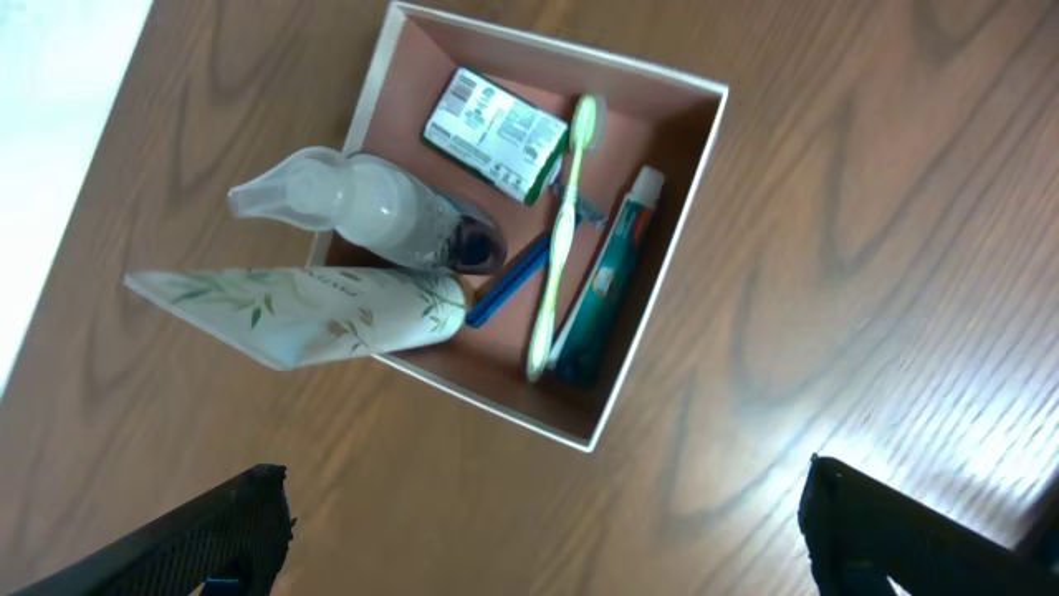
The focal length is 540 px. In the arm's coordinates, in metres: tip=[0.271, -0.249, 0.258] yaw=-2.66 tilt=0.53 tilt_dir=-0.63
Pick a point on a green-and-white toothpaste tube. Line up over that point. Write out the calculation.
Green-and-white toothpaste tube: pixel (583, 341)
Spot straight below the gripper: (622, 373)
Gap right in the picture: about -0.032 m
Gap up in the picture: about 0.010 m
Picture right, in the arm's axes = (cos(yaw), sin(yaw)) = (cos(-2.66), sin(-2.66)) = (-0.886, -0.463)
Picture up, in the arm's axes = (-sin(yaw), cos(yaw)) = (0.463, -0.886)
Move = gap right * picture right + gap up * picture up = -0.032 * (-0.886, -0.463) + 0.010 * (0.463, -0.886) = (0.033, 0.006) m
New position = tip + move = (0.271, -0.249) + (0.033, 0.006) = (0.304, -0.243) m
Distance to move = sqrt(0.033^2 + 0.006^2) = 0.034 m
Lined up before the move (within 0.02 m)? 0.034 >= 0.02, so no
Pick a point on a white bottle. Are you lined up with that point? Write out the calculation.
White bottle: pixel (354, 196)
Spot straight below the gripper: (622, 373)
Gap right in the picture: about -0.115 m
Gap up in the picture: about 0.082 m
Picture right, in the arm's axes = (cos(yaw), sin(yaw)) = (cos(-2.66), sin(-2.66)) = (-0.886, -0.463)
Picture up, in the arm's axes = (-sin(yaw), cos(yaw)) = (0.463, -0.886)
Move = gap right * picture right + gap up * picture up = -0.115 * (-0.886, -0.463) + 0.082 * (0.463, -0.886) = (0.140, -0.019) m
New position = tip + move = (0.271, -0.249) + (0.140, -0.019) = (0.411, -0.268) m
Distance to move = sqrt(0.140^2 + (-0.019)^2) = 0.141 m
Lined up (within 0.02 m)? 0.141 >= 0.02, so no
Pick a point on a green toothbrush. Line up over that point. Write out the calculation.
Green toothbrush: pixel (589, 113)
Spot straight below the gripper: (622, 373)
Gap right in the picture: about -0.026 m
Gap up in the picture: about 0.153 m
Picture right, in the arm's axes = (cos(yaw), sin(yaw)) = (cos(-2.66), sin(-2.66)) = (-0.886, -0.463)
Picture up, in the arm's axes = (-sin(yaw), cos(yaw)) = (0.463, -0.886)
Move = gap right * picture right + gap up * picture up = -0.026 * (-0.886, -0.463) + 0.153 * (0.463, -0.886) = (0.094, -0.124) m
New position = tip + move = (0.271, -0.249) + (0.094, -0.124) = (0.365, -0.373) m
Distance to move = sqrt(0.094^2 + (-0.124)^2) = 0.156 m
Lined up before the move (within 0.02 m)? 0.156 >= 0.02, so no
